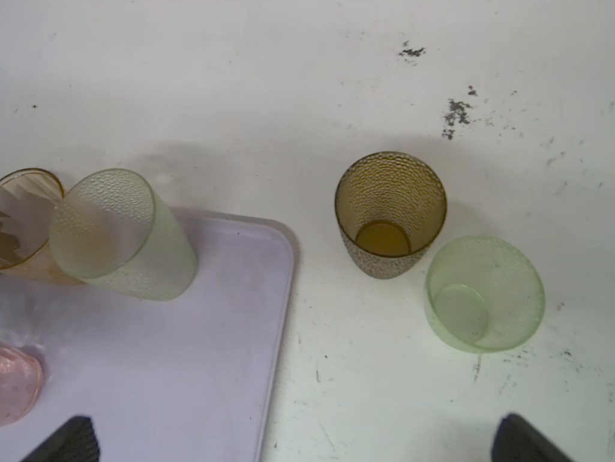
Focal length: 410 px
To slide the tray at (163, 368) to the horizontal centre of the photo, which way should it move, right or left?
right
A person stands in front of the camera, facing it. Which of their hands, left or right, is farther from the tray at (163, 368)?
left
